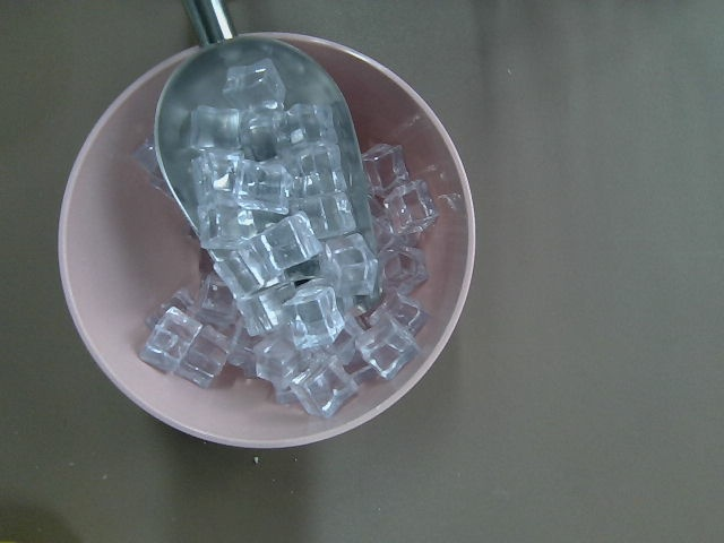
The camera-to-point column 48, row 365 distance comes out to 34.6 centimeters.
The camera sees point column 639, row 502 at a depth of 33.3 centimeters.
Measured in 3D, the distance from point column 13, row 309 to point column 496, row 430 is 33.0 centimeters.
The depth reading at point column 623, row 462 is 33.5 centimeters.
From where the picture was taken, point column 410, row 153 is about 29.5 centimeters away.
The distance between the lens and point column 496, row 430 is 33.8 centimeters.
